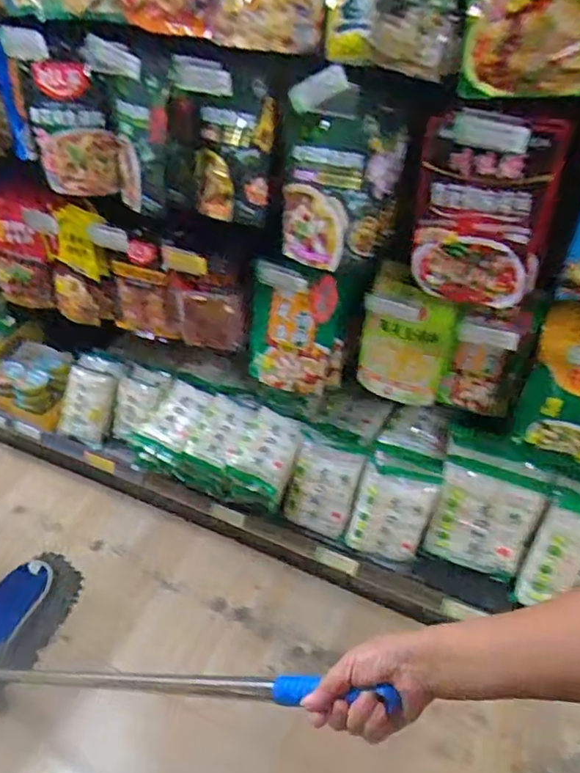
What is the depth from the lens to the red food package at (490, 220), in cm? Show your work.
Edge pixels: (502, 112), (472, 306)
Real span across the line of sight ≈ 31.1 cm
Apparent span = √((502 - 472)² + (306 - 112)²) = 196 px
Focal length ≈ 590 px
Distance = focal length · real span / apparent span = 590 · 31.1 / 196 = 93.6 cm
